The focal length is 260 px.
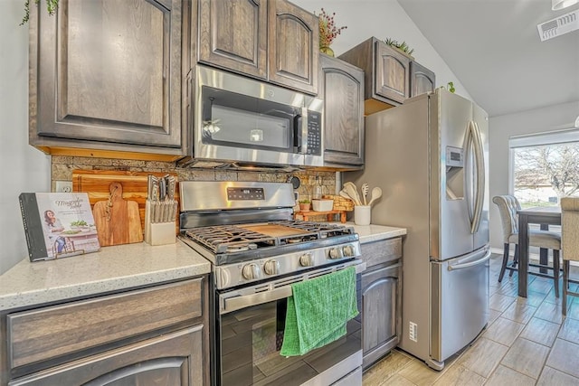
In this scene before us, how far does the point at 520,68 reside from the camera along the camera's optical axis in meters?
3.40

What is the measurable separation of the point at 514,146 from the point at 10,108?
230 inches

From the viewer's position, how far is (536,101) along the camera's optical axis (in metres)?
3.84

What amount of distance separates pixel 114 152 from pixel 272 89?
34.1 inches

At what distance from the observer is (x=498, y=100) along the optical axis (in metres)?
4.07

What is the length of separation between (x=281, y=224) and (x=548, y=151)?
4.75 m

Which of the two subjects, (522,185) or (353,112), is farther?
(522,185)

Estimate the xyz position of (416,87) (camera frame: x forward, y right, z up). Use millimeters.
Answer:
(2441, 1196, 996)

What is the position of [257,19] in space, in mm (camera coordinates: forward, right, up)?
(1444, -179, 967)

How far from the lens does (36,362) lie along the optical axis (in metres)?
0.72

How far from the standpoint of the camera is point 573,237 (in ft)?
7.61

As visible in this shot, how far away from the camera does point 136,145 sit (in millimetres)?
1188

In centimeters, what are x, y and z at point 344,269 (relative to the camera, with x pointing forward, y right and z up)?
(134, 28, -40)

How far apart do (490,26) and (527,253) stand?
263 cm

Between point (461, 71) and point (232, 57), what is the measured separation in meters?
3.93

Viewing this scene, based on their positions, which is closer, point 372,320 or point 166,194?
point 166,194

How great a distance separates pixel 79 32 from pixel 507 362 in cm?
303

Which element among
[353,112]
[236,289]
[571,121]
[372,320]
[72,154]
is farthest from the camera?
[571,121]

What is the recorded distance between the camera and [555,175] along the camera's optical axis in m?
3.97

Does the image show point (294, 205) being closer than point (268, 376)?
No

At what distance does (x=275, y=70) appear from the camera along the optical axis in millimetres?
1515

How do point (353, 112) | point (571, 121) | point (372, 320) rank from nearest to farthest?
1. point (372, 320)
2. point (353, 112)
3. point (571, 121)

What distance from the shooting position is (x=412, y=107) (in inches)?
70.2
